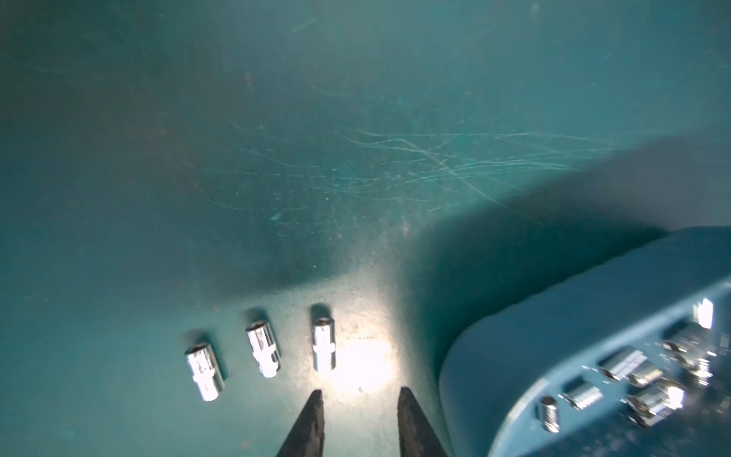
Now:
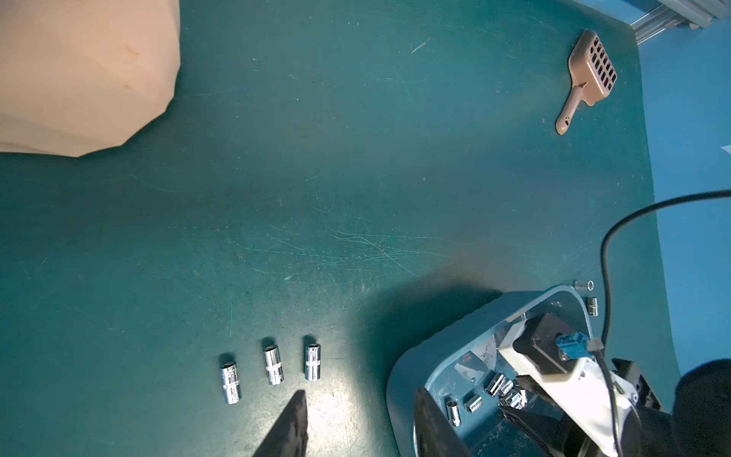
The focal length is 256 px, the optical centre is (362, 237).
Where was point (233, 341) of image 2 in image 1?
[203, 313]
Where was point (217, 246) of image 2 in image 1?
[152, 167]
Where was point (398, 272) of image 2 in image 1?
[468, 202]
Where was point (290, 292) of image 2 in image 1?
[283, 240]
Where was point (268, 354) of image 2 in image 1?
[254, 335]
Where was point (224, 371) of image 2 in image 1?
[190, 358]
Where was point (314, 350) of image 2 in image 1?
[325, 329]
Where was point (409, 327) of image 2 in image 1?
[486, 291]
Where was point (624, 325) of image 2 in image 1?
out of view
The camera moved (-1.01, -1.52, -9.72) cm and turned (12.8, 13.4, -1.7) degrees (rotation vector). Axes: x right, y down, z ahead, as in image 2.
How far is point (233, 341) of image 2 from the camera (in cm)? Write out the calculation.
In image 1: (203, 313)
Lens distortion: small, but non-square pixels can throw off triangulation
Depth ≈ 19.3 cm
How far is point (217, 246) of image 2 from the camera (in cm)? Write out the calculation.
In image 1: (152, 167)
Lens distortion: small
Without the rotation = (152, 167) rotated by (-12.8, -13.4, 1.7) degrees = (42, 207)
Parallax in x = 42 − 217 = -175 px
Pixels from centre = 42 − 362 = -320 px
Depth = (focal length × move right − pixels from centre × move ahead) / parallax = (256 × (-1.01) − (-320) × (-9.72)) / (-175) = (-258.56 − 3110.4) / (-175) = -3368.96 / (-175) = 19.3 cm
